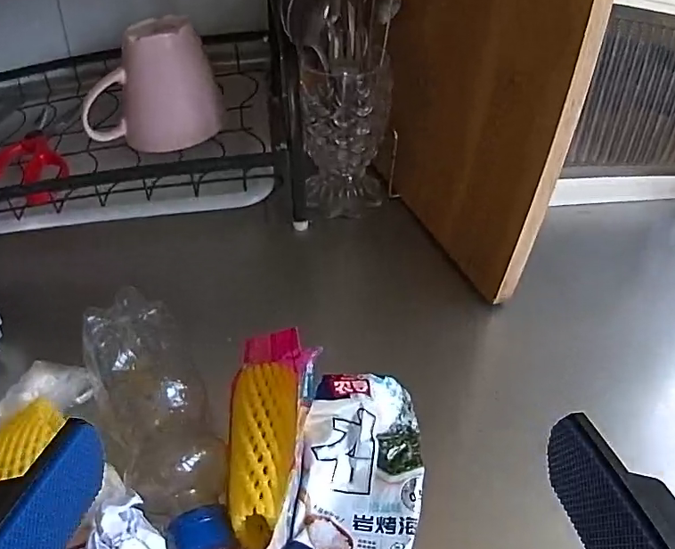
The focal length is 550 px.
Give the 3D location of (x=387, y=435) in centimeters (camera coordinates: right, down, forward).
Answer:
(2.6, 8.4, 27.7)

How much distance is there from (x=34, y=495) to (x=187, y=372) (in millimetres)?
209

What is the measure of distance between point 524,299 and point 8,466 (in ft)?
1.135

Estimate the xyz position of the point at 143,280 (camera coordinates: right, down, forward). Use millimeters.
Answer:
(-143, 4, 388)

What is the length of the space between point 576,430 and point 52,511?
4.05 inches

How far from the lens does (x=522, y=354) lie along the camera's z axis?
0.345 meters

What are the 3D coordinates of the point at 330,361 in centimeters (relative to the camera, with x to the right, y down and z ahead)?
(-0.4, 5.4, 34.2)

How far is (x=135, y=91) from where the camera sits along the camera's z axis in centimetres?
40.6

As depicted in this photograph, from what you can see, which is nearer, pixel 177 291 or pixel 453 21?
pixel 453 21

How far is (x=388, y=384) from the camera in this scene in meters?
0.296

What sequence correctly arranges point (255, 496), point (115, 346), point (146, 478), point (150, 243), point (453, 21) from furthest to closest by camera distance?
1. point (150, 243)
2. point (453, 21)
3. point (115, 346)
4. point (146, 478)
5. point (255, 496)

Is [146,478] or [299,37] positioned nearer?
[146,478]

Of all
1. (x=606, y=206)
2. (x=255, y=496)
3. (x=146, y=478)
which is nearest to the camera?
(x=255, y=496)

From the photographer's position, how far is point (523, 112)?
0.958 ft

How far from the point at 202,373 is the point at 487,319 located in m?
0.193

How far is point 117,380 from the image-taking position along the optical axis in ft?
0.892

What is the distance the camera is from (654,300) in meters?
0.379

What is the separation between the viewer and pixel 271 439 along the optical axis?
0.241 m

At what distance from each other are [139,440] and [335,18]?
275 mm

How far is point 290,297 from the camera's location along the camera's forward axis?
14.95 inches

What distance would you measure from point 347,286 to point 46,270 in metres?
0.239

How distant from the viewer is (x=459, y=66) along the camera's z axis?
1.094 feet

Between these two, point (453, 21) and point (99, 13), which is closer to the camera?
point (453, 21)
